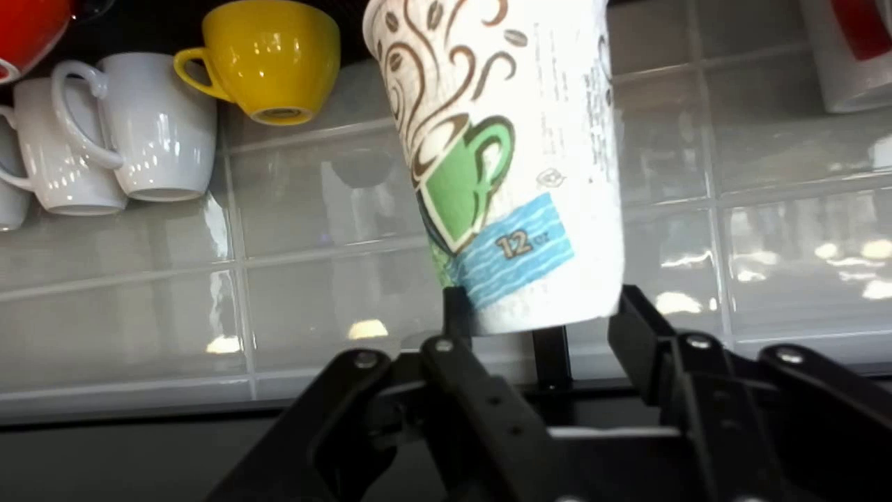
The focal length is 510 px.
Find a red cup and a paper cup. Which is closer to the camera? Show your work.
Red cup: at (19, 30), depth ≈ 22.3 cm
Paper cup: at (497, 63), depth ≈ 14.2 cm
Depths: 14.2 < 22.3
Answer: paper cup
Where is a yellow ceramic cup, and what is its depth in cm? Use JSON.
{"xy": [270, 54], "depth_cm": 33.3}
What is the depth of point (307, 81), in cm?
34.9
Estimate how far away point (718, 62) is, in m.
0.374
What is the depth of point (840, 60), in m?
0.303
